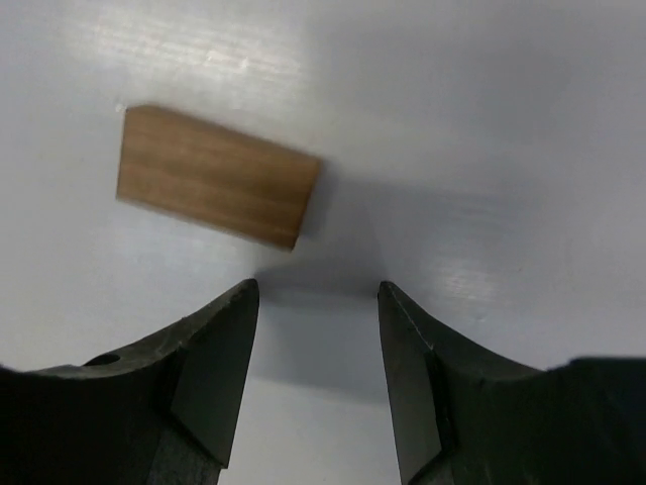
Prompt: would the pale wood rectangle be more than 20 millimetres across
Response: yes

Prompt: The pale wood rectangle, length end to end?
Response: 63 millimetres end to end.

